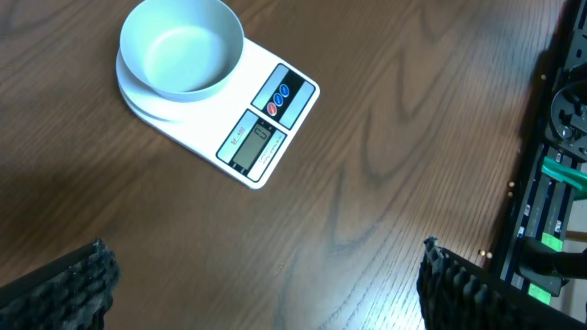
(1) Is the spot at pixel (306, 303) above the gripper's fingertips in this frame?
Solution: no
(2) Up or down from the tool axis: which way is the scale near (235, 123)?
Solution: down
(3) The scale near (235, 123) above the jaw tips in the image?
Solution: yes
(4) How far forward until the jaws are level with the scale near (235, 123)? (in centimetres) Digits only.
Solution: 26.9
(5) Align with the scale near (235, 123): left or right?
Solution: left
